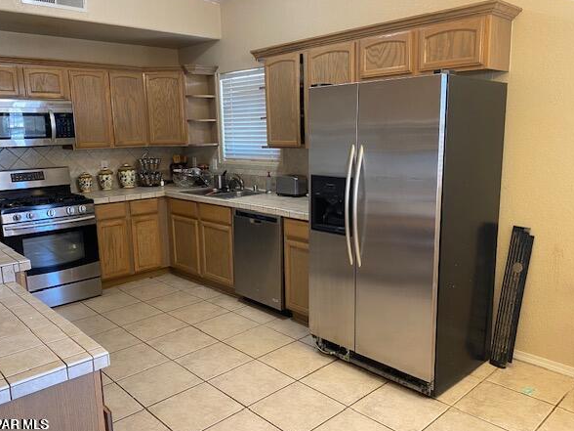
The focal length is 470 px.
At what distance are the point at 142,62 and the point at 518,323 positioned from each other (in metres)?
4.44

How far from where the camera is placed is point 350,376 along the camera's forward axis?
2.89 metres

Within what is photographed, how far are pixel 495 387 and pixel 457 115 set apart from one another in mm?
1567

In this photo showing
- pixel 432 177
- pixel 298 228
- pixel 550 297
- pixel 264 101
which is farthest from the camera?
pixel 264 101

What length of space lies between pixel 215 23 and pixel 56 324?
4.00 meters

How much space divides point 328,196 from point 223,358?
1.29 metres

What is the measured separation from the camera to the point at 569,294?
2768 millimetres

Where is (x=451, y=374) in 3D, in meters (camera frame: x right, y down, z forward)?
(0.94, 0.91, 2.71)

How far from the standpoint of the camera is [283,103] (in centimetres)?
384

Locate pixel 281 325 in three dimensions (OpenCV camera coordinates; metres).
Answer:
(-0.04, 0.85, 3.64)

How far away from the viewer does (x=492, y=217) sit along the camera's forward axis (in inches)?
114

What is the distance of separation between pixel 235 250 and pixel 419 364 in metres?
1.95

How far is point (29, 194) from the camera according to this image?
4.36 m

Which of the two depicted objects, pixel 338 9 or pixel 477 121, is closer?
pixel 477 121

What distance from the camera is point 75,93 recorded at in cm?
439

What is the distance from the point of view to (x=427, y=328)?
8.36 ft

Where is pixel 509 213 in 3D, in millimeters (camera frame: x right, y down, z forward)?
(1394, -12, 2956)

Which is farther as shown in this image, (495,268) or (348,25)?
(348,25)

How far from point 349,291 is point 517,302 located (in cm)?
105

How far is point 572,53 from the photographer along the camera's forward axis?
2606 mm

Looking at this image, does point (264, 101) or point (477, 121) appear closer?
point (477, 121)

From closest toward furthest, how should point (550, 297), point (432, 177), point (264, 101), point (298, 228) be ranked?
point (432, 177) → point (550, 297) → point (298, 228) → point (264, 101)

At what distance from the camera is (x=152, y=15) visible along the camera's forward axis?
4337 mm
